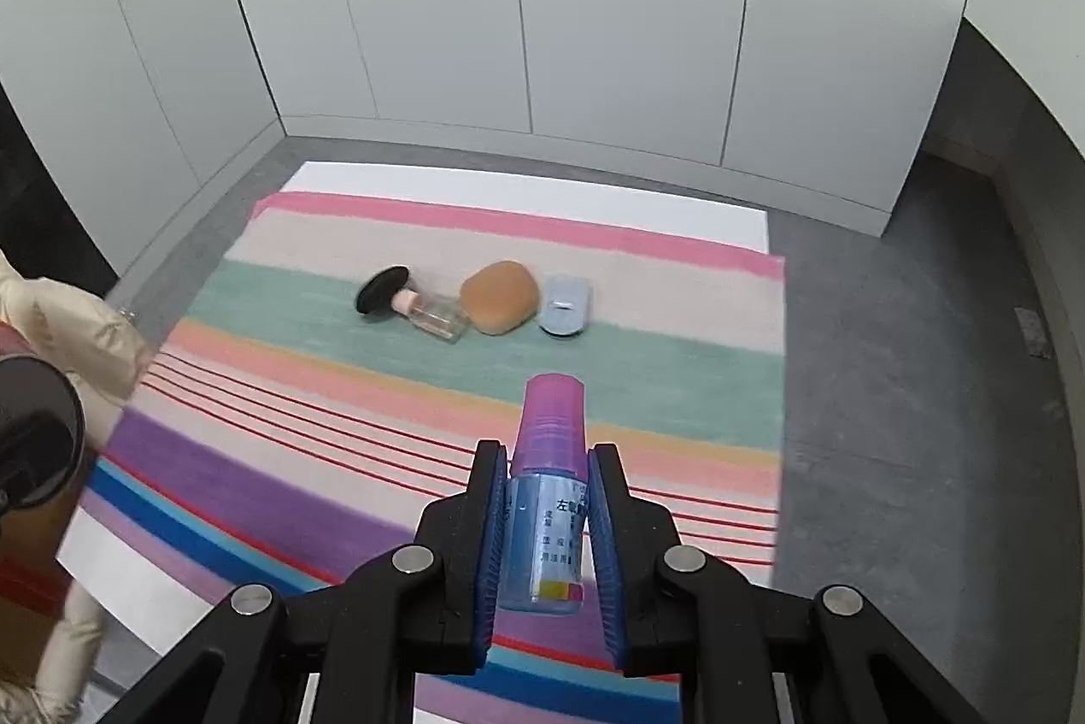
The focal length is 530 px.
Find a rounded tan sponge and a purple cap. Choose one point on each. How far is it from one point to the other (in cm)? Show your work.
Rounded tan sponge: at (501, 296), depth ≈ 41.4 cm
Purple cap: at (553, 403), depth ≈ 12.2 cm
Gap across the image ≈ 5.1 cm
Depth gap = 41.4 - 12.2 = 29.2 cm
Distance = √(gap across the image² + depth gap²) = √(5.1² + 29.2²) = 29.6 cm
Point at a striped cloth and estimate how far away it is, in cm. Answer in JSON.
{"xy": [287, 438], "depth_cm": 36.2}
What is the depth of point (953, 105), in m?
1.18
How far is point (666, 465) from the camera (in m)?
0.34
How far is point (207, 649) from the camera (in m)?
0.05
